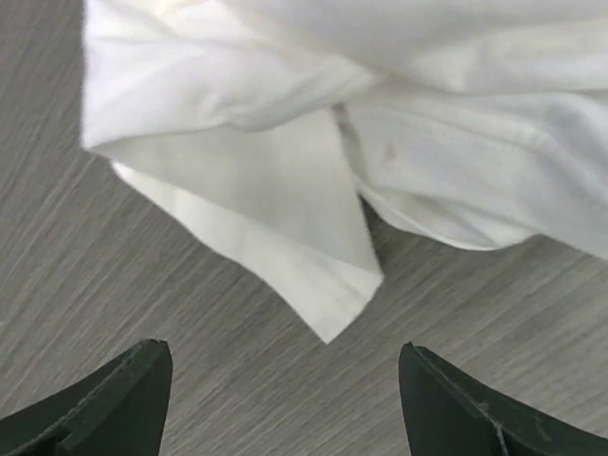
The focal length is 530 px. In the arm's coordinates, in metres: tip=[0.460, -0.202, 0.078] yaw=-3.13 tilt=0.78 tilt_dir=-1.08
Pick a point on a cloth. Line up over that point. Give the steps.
Cloth: at (500, 104)
Going straight down, the gripper lands at: (345, 312)
Gap right in the image ~ 0.053 m
Gap up in the image ~ 0.065 m
Image right, in the arm's axes = (cos(yaw), sin(yaw)) = (cos(-3.13), sin(-3.13)) = (-1.000, -0.012)
Image up, in the arm's axes = (-sin(yaw), cos(yaw)) = (0.012, -1.000)
Move = gap right * image right + gap up * image up = 0.053 * (-1.000, -0.012) + 0.065 * (0.012, -1.000) = (-0.052, -0.066) m
New position = tip + move = (0.460, -0.202) + (-0.052, -0.066) = (0.408, -0.268) m
Distance to move = sqrt((-0.052)**2 + (-0.066)**2) = 0.084 m
Already lined up (within 0.02 m)? 0.084 >= 0.02, so no
